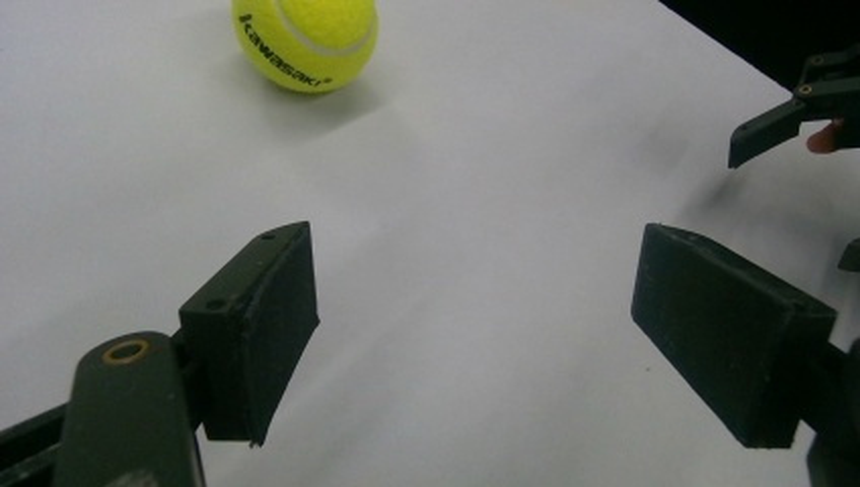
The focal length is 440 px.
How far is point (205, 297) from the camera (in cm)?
6.9
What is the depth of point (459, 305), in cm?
19.3
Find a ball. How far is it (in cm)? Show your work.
Pixel: (305, 39)
Endpoints: (242, 46), (374, 46)
Size in the image = 374 - 242 = 132 px
Physical size: about 6.0 cm
Distance = focal length * physical size / size in the image = 440 * 6.0 / 132 = 20.0 cm
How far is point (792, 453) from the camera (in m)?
0.202
